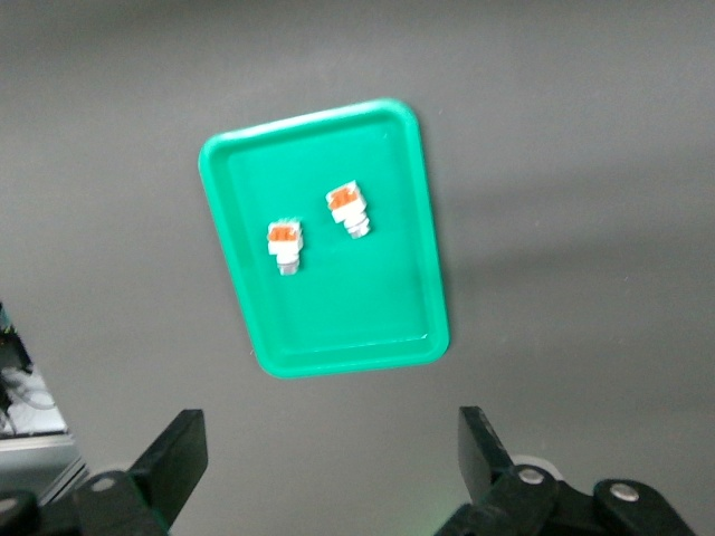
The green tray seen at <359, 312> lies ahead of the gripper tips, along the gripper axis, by 42 centimeters.
